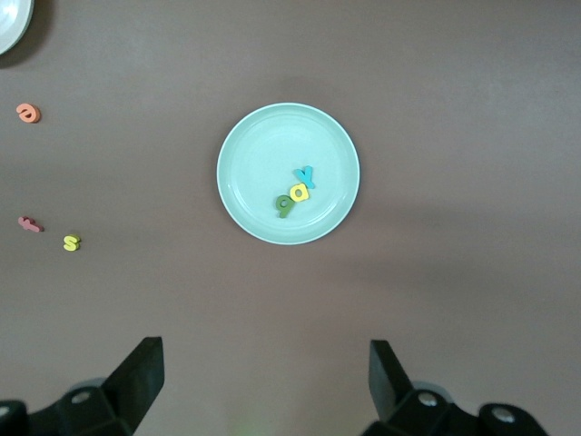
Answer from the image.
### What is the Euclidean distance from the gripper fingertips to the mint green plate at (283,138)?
0.375 meters

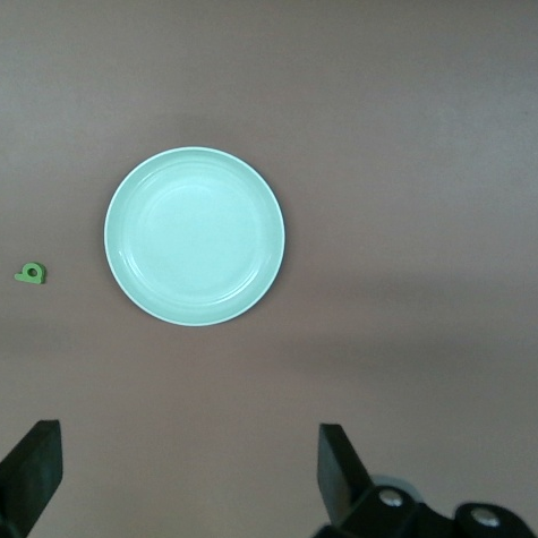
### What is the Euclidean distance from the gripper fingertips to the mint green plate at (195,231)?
0.356 meters

